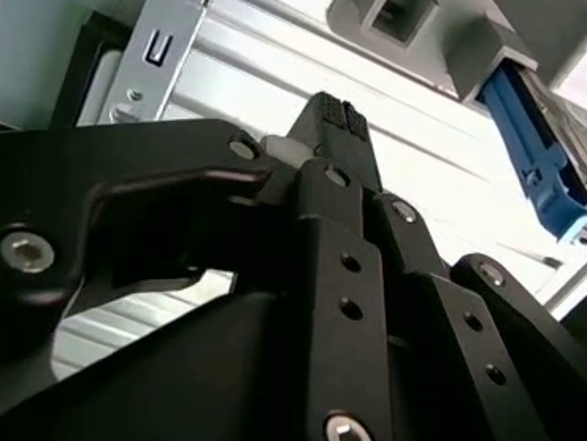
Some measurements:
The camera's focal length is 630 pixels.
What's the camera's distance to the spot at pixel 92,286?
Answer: approximately 96 millimetres
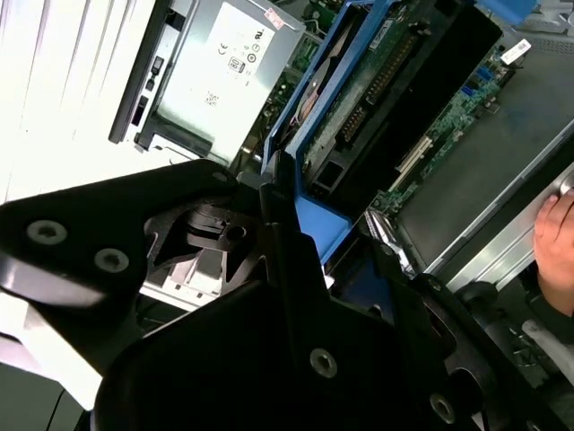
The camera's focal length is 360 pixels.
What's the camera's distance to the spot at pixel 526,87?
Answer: approximately 392 millimetres
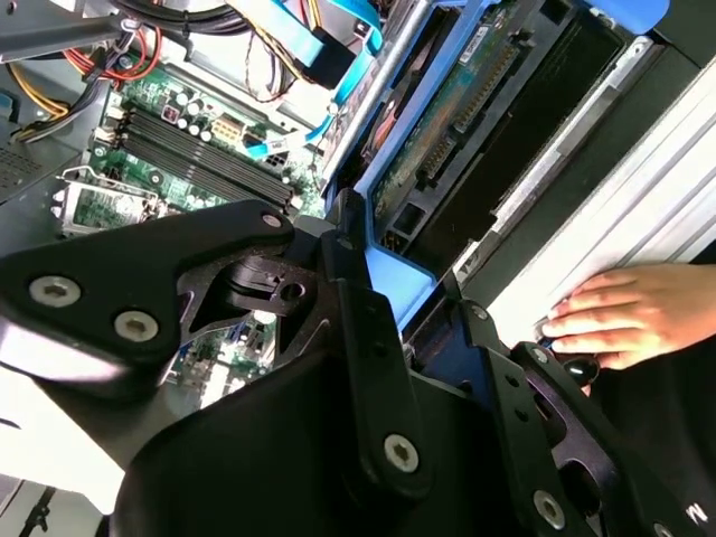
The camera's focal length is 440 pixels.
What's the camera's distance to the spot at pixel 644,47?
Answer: approximately 169 millimetres
